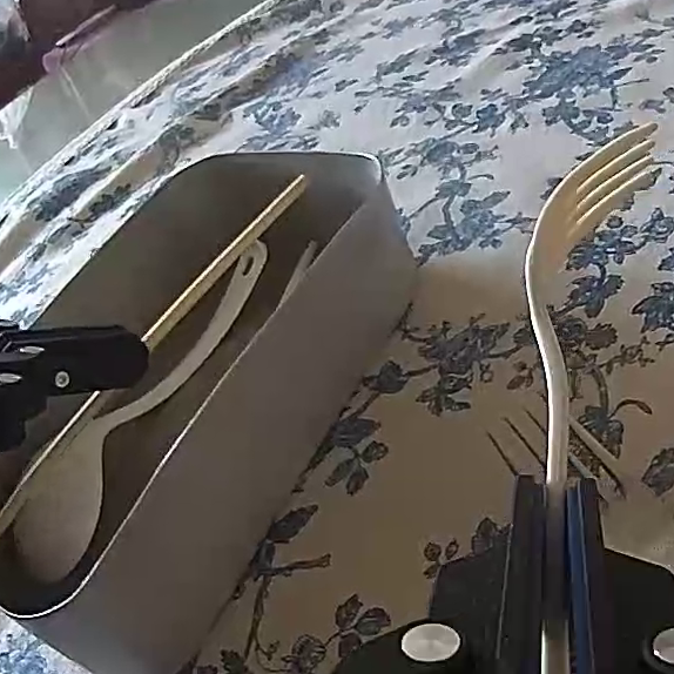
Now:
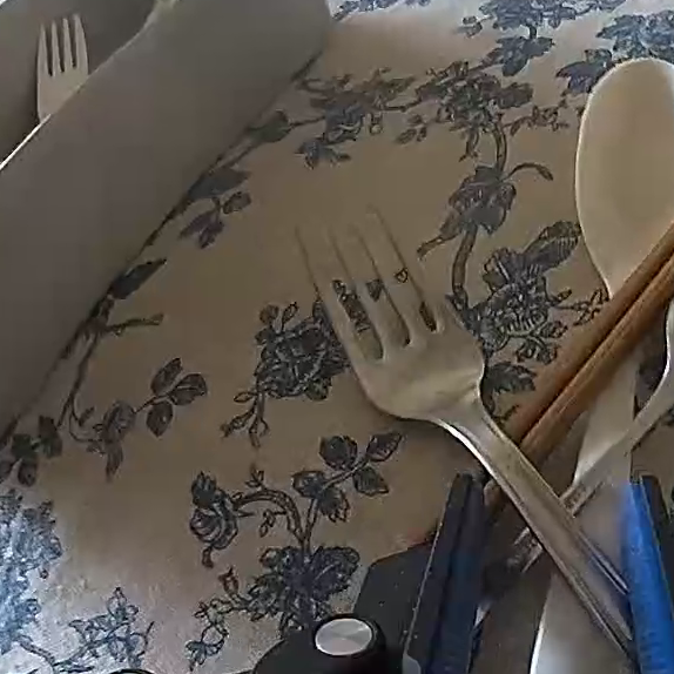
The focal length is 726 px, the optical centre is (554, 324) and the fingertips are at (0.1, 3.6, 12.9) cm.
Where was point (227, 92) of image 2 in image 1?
[347, 350]
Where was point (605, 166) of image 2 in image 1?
out of view
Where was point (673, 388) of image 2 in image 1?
out of view
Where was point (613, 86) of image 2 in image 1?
out of view
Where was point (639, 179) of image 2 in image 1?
out of view
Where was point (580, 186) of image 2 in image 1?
out of view
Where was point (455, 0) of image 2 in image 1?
[524, 241]
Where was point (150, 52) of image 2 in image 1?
[287, 324]
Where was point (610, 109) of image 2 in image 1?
out of view
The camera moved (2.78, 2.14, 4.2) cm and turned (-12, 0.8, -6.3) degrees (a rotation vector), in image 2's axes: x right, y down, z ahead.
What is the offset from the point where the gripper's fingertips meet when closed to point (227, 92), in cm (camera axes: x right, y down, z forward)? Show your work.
Match in image 1: (347, 350)
Lens distortion: too large to triangulate
Estimated depth ~ 20.1 cm
Right of the camera ~ -10.2 cm
Down from the camera ~ -7.2 cm
Offset = (right, down, depth) - fingertips = (-10.2, -7.2, 20.1) - (0.1, 3.6, 12.9) = (-10.3, -10.8, 7.2) cm
Between the fingers? no
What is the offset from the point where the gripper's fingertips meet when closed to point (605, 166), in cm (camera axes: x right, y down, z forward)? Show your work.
Match in image 1: out of view, so can't triangulate
Estimated depth ~ 17.4 cm
Right of the camera = (x - centre x) * depth / focal length = (605 - 554) * 17.4 / 726 = 1.2 cm
Down from the camera = (y - centre y) * depth / focal length = (166 - 324) * 17.4 / 726 = -3.8 cm
Offset = (right, down, depth) - fingertips = (1.2, -3.8, 17.4) - (0.1, 3.6, 12.9) = (1.1, -7.4, 4.5) cm
Between the fingers? no
